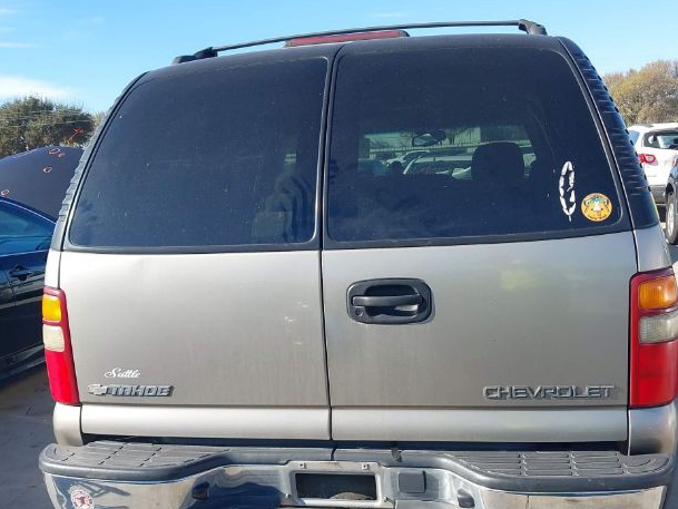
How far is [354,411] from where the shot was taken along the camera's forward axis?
96.3 inches

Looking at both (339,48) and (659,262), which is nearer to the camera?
(659,262)

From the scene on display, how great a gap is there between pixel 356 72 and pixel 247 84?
0.42 meters

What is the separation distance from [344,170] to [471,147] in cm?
47

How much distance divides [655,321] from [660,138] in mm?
12727

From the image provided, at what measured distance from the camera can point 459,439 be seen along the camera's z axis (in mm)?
2387

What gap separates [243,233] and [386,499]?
1.01 meters

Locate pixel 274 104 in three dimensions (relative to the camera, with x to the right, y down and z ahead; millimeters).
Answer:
(-234, -544, 2669)

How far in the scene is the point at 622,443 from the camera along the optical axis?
7.63ft

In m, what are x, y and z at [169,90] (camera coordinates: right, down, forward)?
(-0.65, -0.63, 2.84)

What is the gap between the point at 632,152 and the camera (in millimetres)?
2406

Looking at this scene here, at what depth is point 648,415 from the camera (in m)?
2.30

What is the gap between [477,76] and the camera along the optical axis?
2.57 metres

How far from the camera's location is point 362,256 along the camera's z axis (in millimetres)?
2389

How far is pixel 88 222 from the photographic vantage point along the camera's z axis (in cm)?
269

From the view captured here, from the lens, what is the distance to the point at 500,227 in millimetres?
2347

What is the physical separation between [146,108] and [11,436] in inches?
123

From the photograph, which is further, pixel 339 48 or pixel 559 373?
pixel 339 48

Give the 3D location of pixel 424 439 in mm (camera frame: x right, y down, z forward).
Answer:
(283, 610, 2399)

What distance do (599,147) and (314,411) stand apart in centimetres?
129
